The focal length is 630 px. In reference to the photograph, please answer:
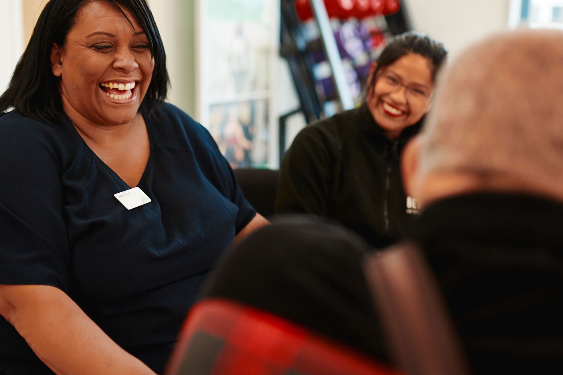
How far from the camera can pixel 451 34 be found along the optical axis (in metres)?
5.49

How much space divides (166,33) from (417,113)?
7.25 feet

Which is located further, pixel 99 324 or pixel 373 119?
pixel 373 119

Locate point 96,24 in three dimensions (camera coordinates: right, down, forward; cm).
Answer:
(-41, -36, 135)

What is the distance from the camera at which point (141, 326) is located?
4.09 feet

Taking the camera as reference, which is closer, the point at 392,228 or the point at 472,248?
the point at 472,248

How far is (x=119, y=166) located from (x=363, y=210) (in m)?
0.79

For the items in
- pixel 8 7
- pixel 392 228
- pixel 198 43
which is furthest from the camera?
pixel 198 43

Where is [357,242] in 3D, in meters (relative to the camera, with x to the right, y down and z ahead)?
(0.07, 0.05, 0.58)

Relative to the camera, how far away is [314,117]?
4.41 meters

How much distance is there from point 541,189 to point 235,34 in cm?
363

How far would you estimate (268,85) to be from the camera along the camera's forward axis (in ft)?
14.3

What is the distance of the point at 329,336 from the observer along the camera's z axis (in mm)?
518

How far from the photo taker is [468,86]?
0.56 metres

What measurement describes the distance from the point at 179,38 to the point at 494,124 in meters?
3.49

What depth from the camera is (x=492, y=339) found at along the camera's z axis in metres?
0.48

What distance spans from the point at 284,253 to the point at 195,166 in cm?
97

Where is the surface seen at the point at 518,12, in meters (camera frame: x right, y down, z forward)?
(1.93, -1.43, 5.22)

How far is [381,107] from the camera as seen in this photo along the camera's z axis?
76.6 inches

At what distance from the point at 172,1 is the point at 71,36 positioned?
2489 millimetres

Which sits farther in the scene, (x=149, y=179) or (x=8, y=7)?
(x=8, y=7)

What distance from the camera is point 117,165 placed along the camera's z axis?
4.52 feet

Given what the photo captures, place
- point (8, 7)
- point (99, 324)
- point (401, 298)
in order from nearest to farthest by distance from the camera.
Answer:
point (401, 298), point (99, 324), point (8, 7)
